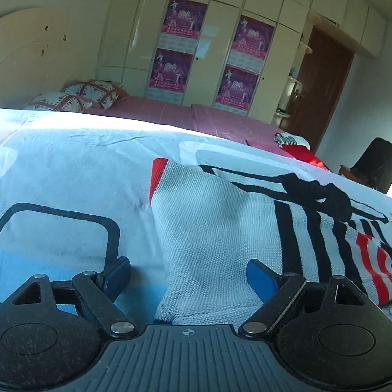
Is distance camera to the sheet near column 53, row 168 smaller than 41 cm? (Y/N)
Y
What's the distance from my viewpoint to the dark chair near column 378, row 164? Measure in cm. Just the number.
201
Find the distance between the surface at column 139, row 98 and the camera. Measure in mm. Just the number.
1732
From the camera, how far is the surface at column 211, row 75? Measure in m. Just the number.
2.18
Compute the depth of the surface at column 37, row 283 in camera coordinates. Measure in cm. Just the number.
7
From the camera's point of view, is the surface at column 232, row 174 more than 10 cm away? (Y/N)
Y
